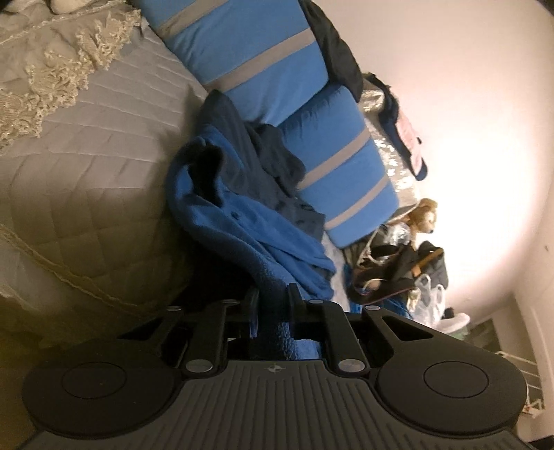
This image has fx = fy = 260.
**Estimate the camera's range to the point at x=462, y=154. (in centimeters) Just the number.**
107.2

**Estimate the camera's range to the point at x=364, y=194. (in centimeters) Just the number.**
85.0

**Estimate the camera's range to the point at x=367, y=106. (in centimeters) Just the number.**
76.1

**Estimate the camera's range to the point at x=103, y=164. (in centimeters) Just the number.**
22.8

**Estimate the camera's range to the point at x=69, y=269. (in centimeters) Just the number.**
16.9

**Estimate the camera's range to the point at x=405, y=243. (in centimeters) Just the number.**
105.2

